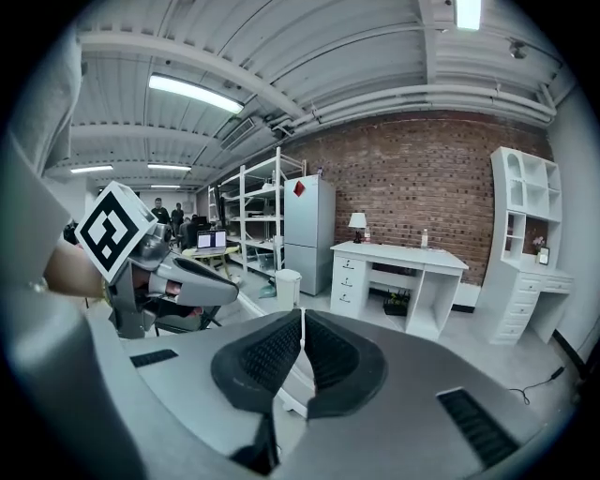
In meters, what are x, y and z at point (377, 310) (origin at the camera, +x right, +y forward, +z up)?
(0.880, 1.447, -0.826)

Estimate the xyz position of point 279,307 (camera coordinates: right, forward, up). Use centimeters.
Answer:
(-26.5, 156.2, -79.6)

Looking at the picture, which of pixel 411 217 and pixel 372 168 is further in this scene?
pixel 372 168

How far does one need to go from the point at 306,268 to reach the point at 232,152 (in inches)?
124.90

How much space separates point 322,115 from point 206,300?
248.7 cm

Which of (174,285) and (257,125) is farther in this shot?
(257,125)

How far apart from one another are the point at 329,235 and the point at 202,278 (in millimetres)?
1868

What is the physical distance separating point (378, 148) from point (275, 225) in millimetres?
2183

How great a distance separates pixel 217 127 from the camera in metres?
2.19

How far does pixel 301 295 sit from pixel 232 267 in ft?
5.63

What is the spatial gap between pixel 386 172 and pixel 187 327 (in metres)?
2.46

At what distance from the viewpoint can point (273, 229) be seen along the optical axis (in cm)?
282.9

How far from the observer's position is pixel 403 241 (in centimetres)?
156.0

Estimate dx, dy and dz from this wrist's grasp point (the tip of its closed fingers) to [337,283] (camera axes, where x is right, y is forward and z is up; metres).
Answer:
(0.382, 1.324, -0.402)

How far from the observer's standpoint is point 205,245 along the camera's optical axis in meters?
1.29

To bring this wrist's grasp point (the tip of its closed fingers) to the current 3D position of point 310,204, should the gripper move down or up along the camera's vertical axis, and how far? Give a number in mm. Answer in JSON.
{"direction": "up", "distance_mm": 473}

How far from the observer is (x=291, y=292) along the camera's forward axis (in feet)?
4.99

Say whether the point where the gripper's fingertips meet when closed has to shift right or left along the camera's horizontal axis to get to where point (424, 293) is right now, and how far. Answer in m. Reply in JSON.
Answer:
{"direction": "right", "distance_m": 1.375}

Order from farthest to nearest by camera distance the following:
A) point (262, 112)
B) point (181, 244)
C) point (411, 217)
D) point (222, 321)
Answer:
point (181, 244), point (262, 112), point (411, 217), point (222, 321)

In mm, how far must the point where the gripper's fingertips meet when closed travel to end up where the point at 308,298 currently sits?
1793

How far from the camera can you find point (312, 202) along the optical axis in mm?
1611

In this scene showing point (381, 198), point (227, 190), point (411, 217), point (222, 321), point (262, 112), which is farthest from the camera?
point (227, 190)

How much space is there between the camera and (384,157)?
155.3cm

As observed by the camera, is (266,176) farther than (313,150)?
Yes

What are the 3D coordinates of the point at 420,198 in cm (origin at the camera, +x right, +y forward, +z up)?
(141.8, 137.1, 50.8)

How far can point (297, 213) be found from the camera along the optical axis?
1747 millimetres

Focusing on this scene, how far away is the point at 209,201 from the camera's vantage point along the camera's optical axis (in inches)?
144.91
